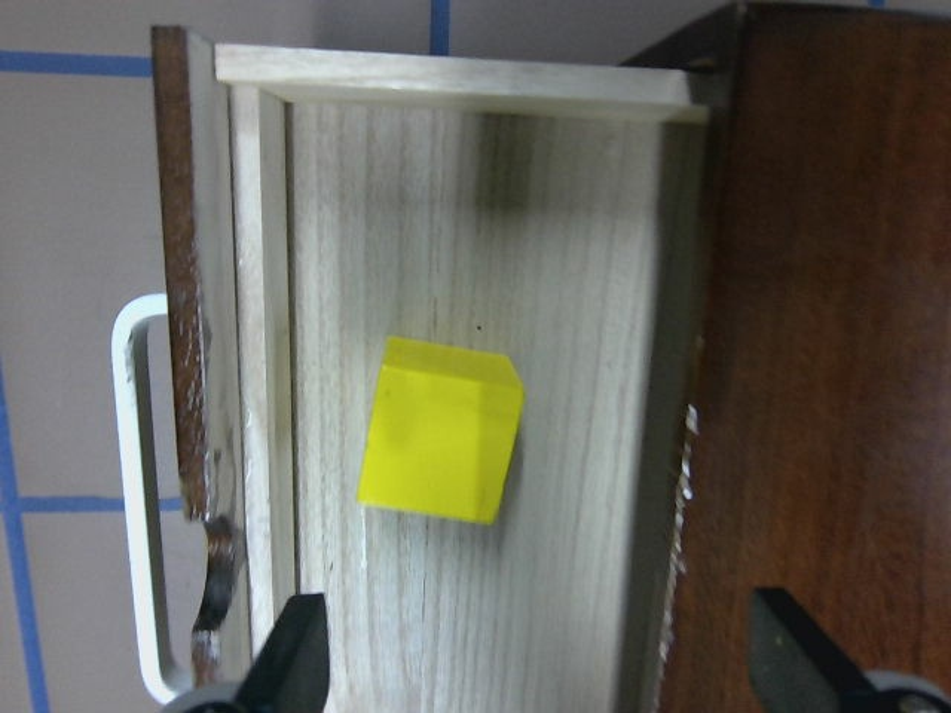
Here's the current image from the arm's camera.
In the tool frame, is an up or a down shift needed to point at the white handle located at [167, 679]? down
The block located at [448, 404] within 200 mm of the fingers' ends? yes
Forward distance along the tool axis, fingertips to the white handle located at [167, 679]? 10.1 cm
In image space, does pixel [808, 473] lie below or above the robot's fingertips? above
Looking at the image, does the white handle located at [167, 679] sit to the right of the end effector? no
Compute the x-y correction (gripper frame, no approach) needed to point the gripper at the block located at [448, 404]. left by 2.3 cm, up by 3.4 cm
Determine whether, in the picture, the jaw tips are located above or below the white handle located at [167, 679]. above
